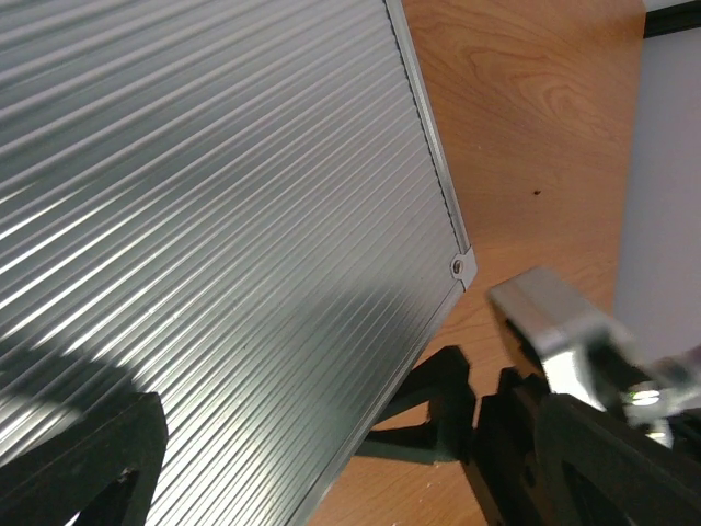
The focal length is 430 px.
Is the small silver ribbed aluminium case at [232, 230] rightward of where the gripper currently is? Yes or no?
no
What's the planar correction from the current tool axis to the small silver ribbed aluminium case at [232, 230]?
3.0cm left and 3.4cm up
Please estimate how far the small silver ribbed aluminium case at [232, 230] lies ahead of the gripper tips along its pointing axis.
3.0cm
